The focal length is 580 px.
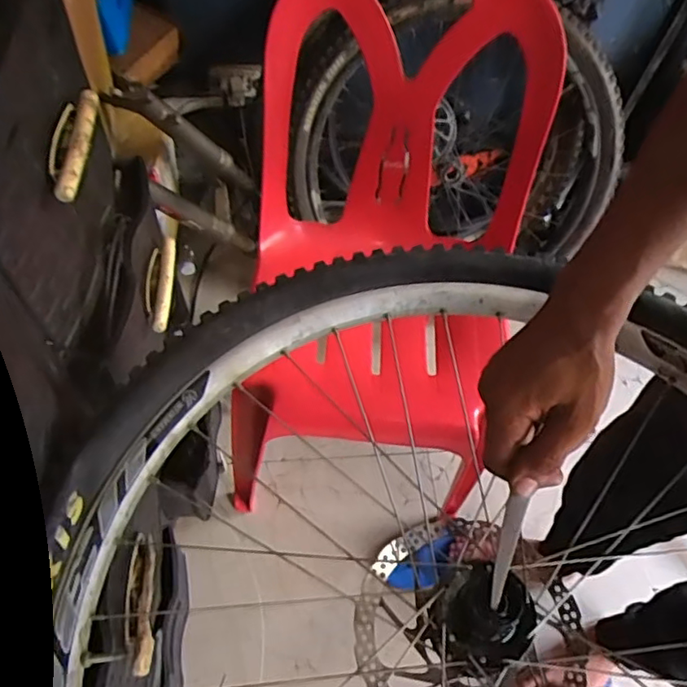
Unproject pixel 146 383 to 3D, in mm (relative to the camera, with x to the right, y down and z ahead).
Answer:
(-169, 35, 499)

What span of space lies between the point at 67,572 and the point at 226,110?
1.14 m

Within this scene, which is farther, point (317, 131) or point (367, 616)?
point (317, 131)

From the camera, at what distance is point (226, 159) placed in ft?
3.50

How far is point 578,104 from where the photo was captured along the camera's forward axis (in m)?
1.15

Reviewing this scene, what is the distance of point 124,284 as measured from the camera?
593 mm

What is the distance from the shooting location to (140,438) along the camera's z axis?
47.6 cm

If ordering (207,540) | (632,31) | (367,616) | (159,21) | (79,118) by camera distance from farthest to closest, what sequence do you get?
(632,31)
(159,21)
(207,540)
(79,118)
(367,616)

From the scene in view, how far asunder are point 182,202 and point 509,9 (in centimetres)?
53.1

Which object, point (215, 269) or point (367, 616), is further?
point (215, 269)

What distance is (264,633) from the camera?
1.04 metres

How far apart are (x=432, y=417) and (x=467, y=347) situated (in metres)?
0.11

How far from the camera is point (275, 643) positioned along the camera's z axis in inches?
40.66

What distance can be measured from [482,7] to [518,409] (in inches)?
24.15

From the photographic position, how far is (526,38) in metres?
0.79

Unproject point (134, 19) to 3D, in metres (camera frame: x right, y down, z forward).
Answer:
(-0.383, -0.594, 1.065)

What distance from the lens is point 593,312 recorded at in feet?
1.22

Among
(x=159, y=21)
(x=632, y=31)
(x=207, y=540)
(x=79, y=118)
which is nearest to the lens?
(x=79, y=118)

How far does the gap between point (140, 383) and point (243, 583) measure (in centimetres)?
65.5

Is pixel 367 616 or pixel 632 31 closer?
pixel 367 616

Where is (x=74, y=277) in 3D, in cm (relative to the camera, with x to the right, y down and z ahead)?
(-25.9, -6.4, 55.9)

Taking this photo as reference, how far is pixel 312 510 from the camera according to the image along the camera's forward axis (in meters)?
1.09

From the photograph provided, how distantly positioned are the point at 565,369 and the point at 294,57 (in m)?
0.62
